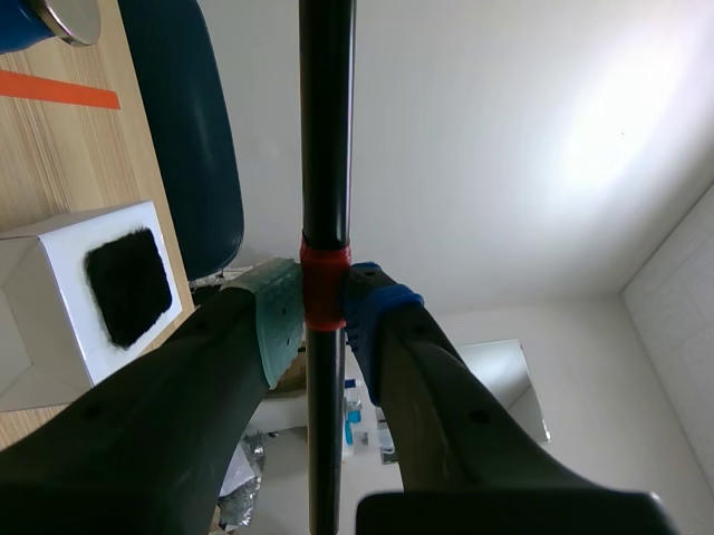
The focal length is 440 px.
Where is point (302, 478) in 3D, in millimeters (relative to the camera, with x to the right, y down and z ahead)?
(-347, 1220, 2471)

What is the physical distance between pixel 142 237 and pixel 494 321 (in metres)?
2.581

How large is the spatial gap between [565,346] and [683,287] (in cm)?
70.8

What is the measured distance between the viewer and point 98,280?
12.01 inches

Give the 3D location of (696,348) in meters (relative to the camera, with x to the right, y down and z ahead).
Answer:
(1.621, 0.407, 2.096)

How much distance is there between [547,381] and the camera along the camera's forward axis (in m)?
2.509

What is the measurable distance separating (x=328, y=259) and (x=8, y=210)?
340 millimetres

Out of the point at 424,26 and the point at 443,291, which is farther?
the point at 443,291

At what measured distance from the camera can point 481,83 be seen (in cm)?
136.4

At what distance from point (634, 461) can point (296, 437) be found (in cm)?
185.0

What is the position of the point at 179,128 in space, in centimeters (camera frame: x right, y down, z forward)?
(-26.8, -19.8, 62.9)

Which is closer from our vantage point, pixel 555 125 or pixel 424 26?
pixel 424 26

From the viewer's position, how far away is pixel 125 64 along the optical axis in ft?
1.739

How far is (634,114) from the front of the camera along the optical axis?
1.519 meters

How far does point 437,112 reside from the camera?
1441mm

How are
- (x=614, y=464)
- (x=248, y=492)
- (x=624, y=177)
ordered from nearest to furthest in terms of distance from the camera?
(x=624, y=177), (x=248, y=492), (x=614, y=464)

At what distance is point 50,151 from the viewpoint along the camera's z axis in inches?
15.15

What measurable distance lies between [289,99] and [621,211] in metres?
1.576

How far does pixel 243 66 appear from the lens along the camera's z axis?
124.3cm

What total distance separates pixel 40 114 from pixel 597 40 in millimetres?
1439

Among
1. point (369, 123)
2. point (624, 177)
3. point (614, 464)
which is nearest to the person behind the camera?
point (369, 123)

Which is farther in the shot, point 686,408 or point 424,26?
point 686,408

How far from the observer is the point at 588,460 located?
89.91 inches
